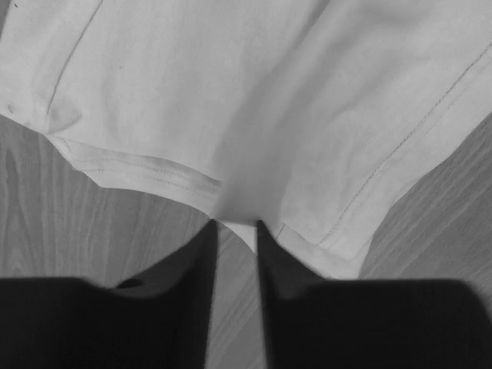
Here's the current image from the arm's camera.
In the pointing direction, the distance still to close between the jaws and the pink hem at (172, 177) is 4.9 centimeters.
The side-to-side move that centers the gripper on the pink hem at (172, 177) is 4.4 centimeters to the left.
